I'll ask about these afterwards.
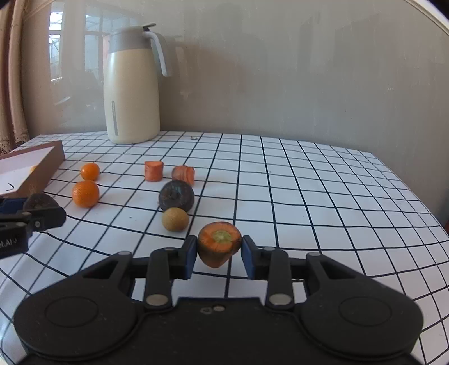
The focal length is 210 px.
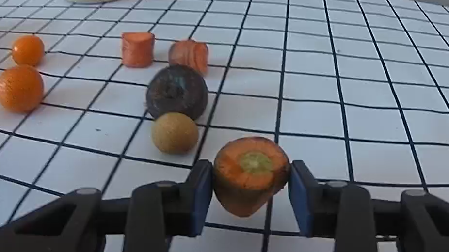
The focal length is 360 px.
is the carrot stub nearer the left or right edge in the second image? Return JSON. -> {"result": "left"}
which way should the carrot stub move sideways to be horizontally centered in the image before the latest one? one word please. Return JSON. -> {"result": "right"}
